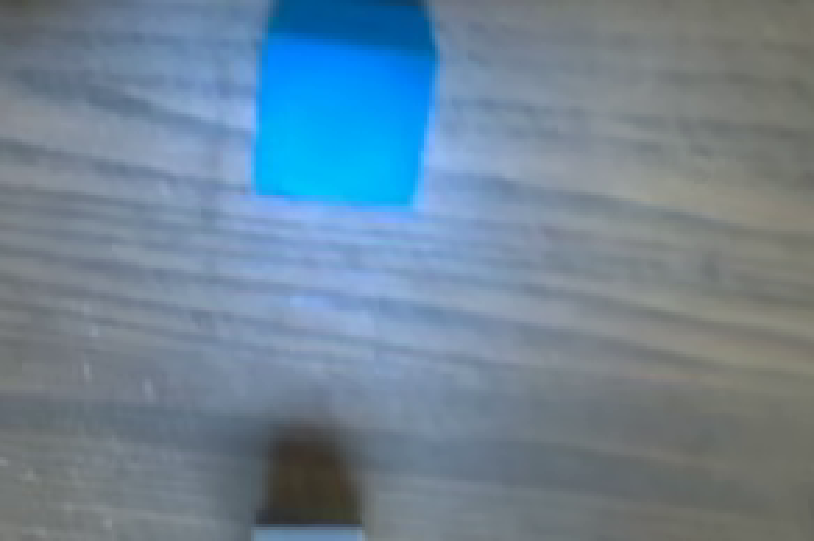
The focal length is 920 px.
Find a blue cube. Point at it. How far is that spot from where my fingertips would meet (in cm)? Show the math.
Where the fingertips would meet: pixel (378, 452), depth ≈ 9.9 cm
Blue cube: pixel (344, 96), depth ≈ 13.9 cm
Forward = object depth - fingertip depth = 13.9 - 9.9 = 4.0 cm
Right of the fingertips ≈ -0.5 cm
Down from the fingertips ≈ -4.2 cm
Distance = √(forward² + right² + down²) = √(4.0² + (-0.5)² + (-4.2)²) = 5.8 cm
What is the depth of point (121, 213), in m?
0.17
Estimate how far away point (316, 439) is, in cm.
20.0
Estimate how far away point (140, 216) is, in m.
0.17
